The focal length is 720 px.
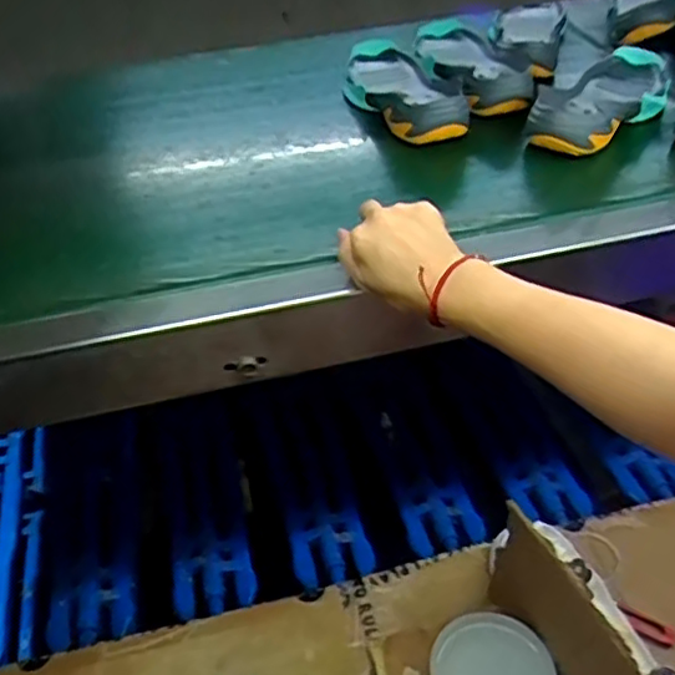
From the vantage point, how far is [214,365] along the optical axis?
0.591m

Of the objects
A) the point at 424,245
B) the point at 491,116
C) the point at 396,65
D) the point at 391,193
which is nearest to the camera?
the point at 424,245

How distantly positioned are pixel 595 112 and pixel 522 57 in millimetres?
176

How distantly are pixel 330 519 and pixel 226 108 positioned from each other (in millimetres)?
522

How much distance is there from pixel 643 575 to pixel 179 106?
0.752m

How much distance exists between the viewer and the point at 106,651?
2.446 ft

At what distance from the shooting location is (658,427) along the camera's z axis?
1.326 ft

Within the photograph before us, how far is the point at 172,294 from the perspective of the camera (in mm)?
593

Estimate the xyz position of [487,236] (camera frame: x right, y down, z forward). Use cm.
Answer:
(12.9, -8.7, 62.1)

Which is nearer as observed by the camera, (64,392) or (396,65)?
(64,392)

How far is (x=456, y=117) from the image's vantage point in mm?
757

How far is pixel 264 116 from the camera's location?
0.856m

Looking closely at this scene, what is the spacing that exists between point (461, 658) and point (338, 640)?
0.149 meters

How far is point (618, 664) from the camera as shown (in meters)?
0.562

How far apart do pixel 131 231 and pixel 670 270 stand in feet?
1.621

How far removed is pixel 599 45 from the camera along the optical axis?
3.232 ft

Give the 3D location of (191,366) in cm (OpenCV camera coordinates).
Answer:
(-11.6, 2.3, 57.6)

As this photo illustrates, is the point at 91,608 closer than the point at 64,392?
No

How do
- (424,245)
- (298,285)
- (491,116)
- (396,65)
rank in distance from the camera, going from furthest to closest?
1. (396,65)
2. (491,116)
3. (298,285)
4. (424,245)

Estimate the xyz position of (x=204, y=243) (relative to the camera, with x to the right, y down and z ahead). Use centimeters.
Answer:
(-12.0, -8.5, 65.3)

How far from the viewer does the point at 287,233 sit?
0.654 metres

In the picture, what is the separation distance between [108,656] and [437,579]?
0.351m

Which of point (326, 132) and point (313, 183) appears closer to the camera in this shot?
point (313, 183)
